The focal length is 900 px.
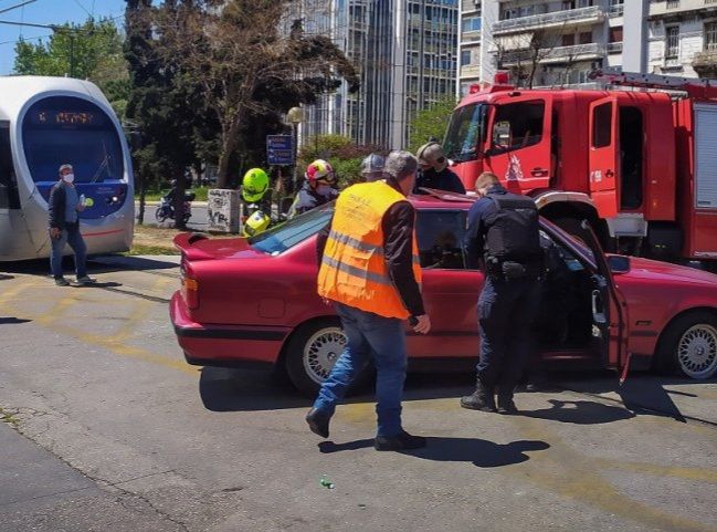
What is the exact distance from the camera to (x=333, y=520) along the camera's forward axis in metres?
4.49

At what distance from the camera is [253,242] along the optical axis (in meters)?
7.34

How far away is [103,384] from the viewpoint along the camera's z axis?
23.8 feet

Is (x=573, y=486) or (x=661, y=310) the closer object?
(x=573, y=486)

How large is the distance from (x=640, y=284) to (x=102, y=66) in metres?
59.0

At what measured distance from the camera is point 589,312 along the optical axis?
6.95 meters

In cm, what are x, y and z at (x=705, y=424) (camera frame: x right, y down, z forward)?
(242, 110, 626)

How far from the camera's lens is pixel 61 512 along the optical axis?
4582 mm

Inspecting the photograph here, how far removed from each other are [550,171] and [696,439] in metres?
6.99

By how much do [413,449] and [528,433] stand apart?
2.87ft

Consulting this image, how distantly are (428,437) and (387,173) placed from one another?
1755 millimetres

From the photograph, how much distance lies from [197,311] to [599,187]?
748cm

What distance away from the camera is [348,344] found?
5.47 meters

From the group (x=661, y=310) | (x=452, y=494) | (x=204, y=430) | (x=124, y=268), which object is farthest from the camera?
(x=124, y=268)

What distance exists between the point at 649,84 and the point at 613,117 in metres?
0.82

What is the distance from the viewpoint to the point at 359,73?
86.3 feet

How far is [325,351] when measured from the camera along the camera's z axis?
668 cm

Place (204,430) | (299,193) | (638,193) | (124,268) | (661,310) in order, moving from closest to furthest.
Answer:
(204,430) < (661,310) < (299,193) < (638,193) < (124,268)

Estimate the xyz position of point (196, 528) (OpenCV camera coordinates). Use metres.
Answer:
(-0.79, 1.28, 4.39)

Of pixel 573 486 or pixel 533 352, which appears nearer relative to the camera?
pixel 573 486

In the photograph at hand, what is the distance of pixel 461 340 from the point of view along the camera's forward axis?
22.3 feet

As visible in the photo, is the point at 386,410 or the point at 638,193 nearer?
the point at 386,410

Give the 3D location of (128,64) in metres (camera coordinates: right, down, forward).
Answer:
(-7.16, -6.26, 27.97)
